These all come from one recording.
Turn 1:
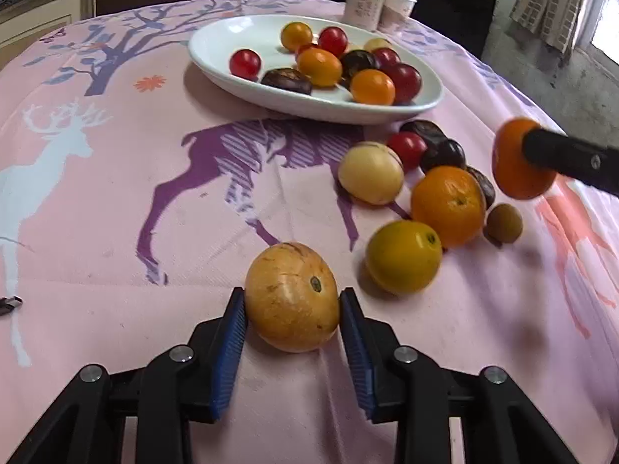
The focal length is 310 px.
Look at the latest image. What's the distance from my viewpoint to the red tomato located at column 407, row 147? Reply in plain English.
Looks like 19.9 centimeters.
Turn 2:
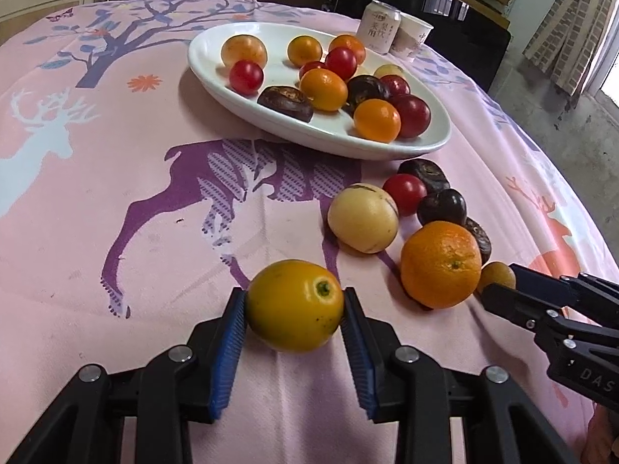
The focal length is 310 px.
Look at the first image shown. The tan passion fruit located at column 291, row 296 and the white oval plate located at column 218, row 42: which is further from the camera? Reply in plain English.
The white oval plate.
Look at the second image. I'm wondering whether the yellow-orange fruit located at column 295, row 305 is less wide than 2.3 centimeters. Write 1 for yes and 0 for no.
0
